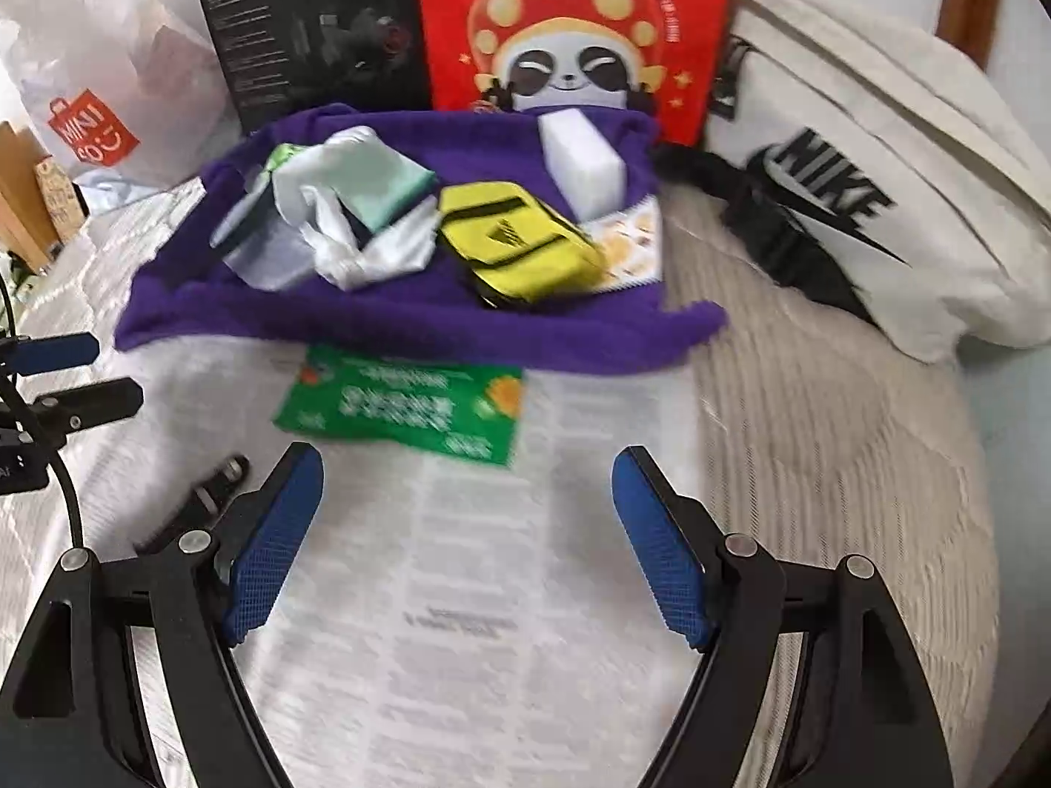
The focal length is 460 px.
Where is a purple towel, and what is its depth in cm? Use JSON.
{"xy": [428, 316], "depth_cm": 22.3}
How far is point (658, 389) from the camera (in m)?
0.23
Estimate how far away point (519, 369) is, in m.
0.24
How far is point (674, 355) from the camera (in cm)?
21.2
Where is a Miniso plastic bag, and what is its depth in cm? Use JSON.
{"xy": [123, 92], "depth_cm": 28.1}
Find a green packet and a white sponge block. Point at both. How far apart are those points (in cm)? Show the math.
Green packet: pixel (452, 409), depth ≈ 22.7 cm
White sponge block: pixel (588, 172), depth ≈ 26.2 cm
Gap across the image ≈ 15.9 cm
Depth gap = 26.2 - 22.7 = 3.5 cm
Straight-line distance = sqrt(gap across the image^2 + depth gap^2) = sqrt(15.9^2 + 3.5^2) = 16.3 cm
